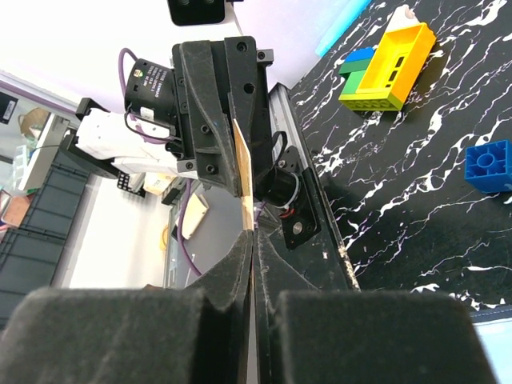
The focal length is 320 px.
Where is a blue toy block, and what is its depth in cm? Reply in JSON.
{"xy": [488, 160], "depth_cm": 27.4}
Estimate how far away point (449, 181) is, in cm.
33.4
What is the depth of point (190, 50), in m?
0.217
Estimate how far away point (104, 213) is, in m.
2.468
